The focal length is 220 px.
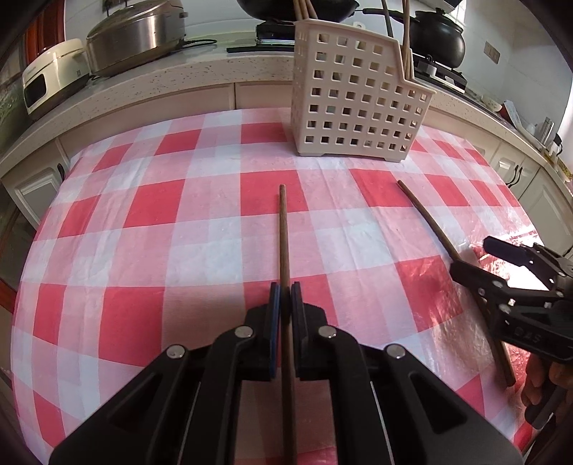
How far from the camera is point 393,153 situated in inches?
9.18

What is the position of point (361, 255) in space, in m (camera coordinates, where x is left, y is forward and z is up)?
(-0.057, 0.160, -0.015)

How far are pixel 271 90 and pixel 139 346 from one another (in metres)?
0.35

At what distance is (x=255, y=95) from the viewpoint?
0.29 meters

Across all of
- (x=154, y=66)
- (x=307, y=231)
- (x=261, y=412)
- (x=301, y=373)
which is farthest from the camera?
(x=154, y=66)

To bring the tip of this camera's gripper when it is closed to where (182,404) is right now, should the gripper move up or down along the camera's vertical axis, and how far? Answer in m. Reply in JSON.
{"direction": "down", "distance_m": 0.018}

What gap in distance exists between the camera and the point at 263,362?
0.212 ft

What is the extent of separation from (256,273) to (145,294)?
0.08m

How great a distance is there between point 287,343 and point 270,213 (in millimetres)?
104

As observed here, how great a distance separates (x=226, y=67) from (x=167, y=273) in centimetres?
26.8

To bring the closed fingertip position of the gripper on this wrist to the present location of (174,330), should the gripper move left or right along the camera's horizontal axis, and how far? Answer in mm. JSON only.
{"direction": "left", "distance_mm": 70}

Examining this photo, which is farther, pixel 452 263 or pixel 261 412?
pixel 452 263

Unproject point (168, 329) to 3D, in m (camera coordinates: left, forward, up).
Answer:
(0.075, 0.118, -0.060)

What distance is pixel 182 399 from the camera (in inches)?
1.93

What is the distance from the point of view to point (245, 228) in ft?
0.56

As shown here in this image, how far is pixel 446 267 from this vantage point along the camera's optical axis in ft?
0.51

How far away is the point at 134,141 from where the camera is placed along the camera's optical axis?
25.6 cm

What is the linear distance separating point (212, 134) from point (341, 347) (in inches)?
11.05

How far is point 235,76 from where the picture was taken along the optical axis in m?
0.24

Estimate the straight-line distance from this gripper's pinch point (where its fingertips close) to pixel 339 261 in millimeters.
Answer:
50

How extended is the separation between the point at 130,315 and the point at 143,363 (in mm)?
36

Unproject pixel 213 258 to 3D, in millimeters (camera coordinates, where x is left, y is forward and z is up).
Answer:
(52, 152, -16)

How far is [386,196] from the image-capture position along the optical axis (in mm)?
203

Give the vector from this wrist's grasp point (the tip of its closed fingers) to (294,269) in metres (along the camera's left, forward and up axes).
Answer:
(-0.006, 0.020, 0.011)

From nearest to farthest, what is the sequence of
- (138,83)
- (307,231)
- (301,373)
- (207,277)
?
(301,373)
(207,277)
(307,231)
(138,83)

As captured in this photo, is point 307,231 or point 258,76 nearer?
point 307,231

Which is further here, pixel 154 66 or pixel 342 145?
pixel 154 66
